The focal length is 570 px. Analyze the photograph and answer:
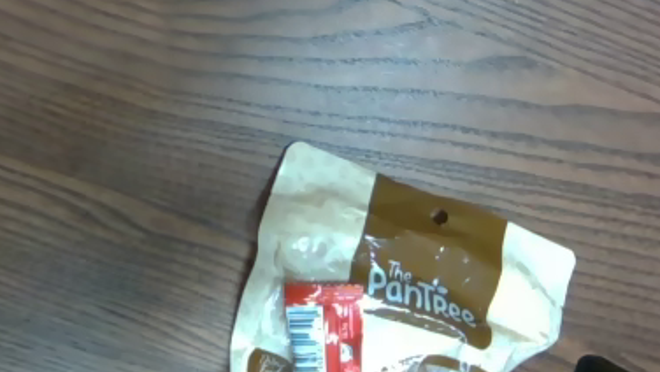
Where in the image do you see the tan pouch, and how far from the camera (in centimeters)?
(441, 281), 26.4 centimeters

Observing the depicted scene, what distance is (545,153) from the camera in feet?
0.94

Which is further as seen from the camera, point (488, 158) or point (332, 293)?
point (488, 158)

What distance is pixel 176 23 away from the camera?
246 millimetres

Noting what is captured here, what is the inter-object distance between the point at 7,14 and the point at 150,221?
11.0cm

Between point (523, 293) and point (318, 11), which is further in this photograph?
point (523, 293)

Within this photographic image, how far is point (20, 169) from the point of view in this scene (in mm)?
242

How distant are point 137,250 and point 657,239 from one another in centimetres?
25.7

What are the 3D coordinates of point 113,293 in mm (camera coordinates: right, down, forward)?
(-103, 51, 259)

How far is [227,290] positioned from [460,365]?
0.11 m

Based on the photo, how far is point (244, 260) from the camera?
0.882ft

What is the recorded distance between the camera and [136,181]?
0.25m

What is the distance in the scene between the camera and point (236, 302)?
0.27 meters

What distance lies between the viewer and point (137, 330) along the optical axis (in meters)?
0.26

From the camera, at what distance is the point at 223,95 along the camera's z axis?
0.26 metres

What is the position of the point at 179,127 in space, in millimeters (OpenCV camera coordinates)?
(-68, -27, 253)

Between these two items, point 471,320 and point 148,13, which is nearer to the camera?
point 148,13

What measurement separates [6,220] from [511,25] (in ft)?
0.82
